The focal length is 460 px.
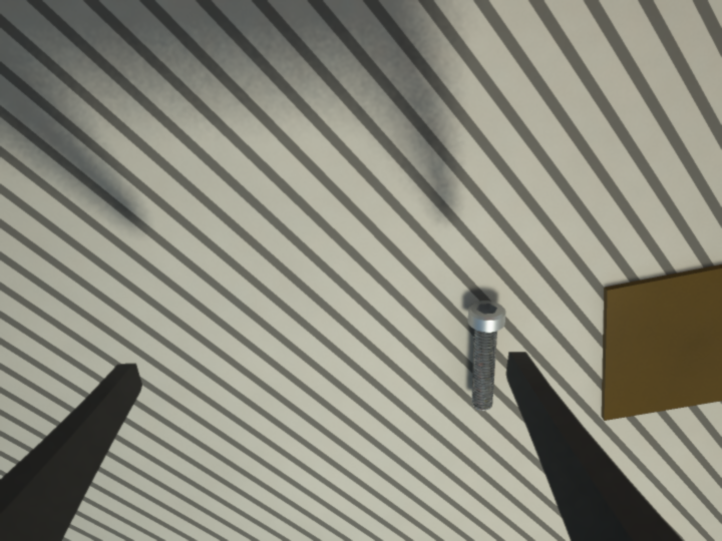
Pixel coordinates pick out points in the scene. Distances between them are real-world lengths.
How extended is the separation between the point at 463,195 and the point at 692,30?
0.074 meters

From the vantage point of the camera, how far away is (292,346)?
170 millimetres

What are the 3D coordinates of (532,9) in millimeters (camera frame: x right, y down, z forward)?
(45, -69, 122)

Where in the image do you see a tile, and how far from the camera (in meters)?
[662, 343], 0.169 meters

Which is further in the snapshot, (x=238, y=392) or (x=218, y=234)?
(x=238, y=392)

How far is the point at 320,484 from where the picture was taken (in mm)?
204

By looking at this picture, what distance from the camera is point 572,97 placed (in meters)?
0.132

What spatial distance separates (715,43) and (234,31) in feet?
0.430

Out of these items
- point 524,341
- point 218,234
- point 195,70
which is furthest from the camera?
point 524,341

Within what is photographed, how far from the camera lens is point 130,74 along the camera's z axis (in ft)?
0.418

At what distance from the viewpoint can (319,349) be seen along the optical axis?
17.1 centimetres

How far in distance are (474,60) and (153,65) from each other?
0.290 feet

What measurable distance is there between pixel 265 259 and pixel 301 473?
0.103m

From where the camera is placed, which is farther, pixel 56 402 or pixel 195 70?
pixel 56 402

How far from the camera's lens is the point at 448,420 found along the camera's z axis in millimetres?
188

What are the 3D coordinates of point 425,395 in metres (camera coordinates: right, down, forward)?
(0.025, 0.049, 0.182)

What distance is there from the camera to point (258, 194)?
0.144m

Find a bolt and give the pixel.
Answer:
[484,350]

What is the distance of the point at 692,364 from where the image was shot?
17.4 centimetres
